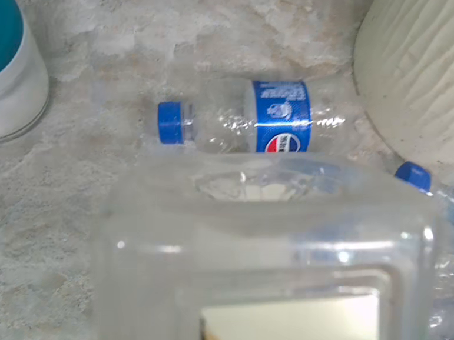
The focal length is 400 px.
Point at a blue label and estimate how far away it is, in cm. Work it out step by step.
Position in the image: (282, 98)
Edges: (256, 117), (310, 114)
Apparent size = sqrt((310 - 256)**2 + (117 - 114)**2) = 54 px
Real size ~ 4.1 cm
Depth = focal length * real size / apparent size = 400 * 4.1 / 54 = 30.4 cm
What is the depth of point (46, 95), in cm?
30.4
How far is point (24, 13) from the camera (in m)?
0.335
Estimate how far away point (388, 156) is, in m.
0.366
